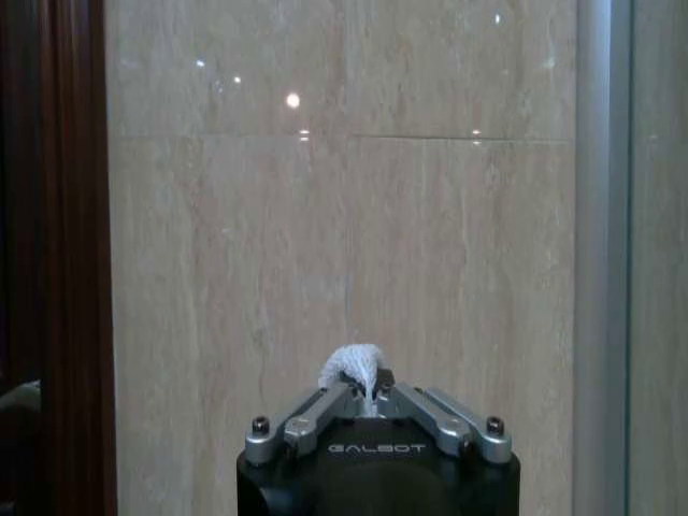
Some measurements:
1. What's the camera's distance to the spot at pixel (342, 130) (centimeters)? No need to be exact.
37cm
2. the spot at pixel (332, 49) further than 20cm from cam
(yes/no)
yes
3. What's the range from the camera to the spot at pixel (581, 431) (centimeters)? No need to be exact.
38cm
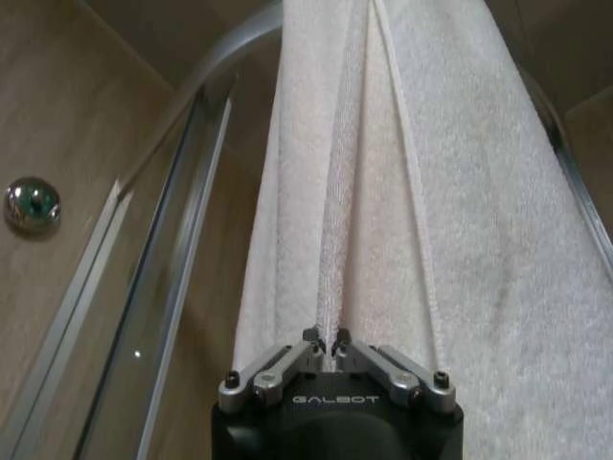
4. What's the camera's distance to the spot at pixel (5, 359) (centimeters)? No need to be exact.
55cm
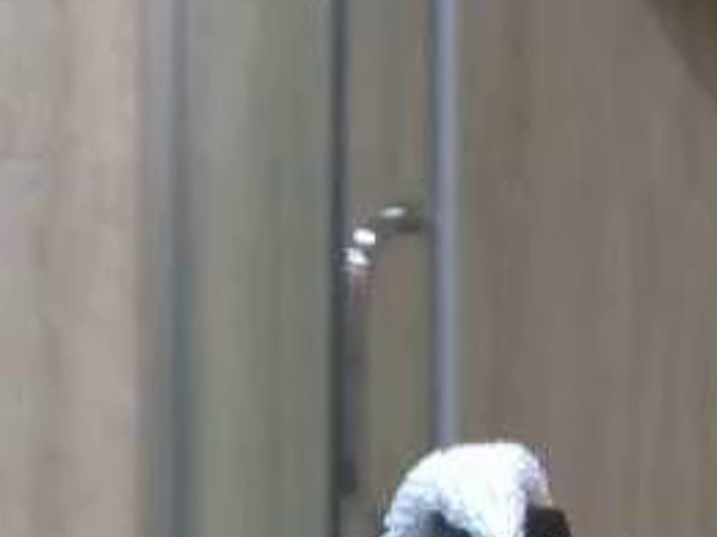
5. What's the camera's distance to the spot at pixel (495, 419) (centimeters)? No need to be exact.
116cm
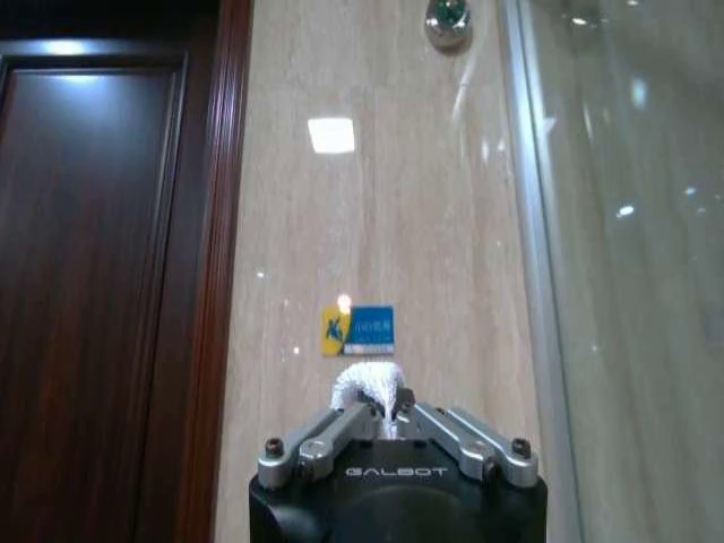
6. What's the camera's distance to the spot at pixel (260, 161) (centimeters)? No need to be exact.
66cm
